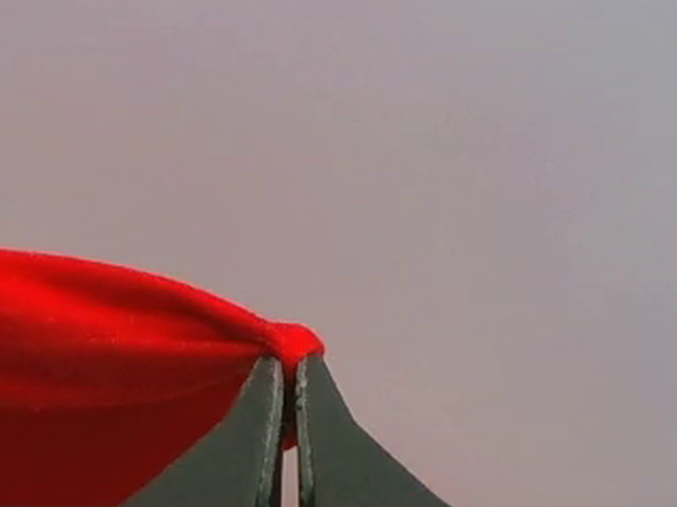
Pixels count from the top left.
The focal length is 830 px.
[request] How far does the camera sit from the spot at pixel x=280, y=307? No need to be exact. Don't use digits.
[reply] seventy centimetres
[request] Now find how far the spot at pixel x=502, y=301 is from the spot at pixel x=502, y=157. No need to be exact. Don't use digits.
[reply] twelve centimetres
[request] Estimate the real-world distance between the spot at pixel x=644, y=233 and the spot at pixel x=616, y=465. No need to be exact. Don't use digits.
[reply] twenty centimetres
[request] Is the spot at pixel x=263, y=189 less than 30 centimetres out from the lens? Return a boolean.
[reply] false
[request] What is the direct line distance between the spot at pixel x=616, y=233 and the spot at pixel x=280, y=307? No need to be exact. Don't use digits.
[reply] twenty-seven centimetres
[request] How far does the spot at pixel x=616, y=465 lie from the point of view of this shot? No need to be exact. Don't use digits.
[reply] sixty-nine centimetres
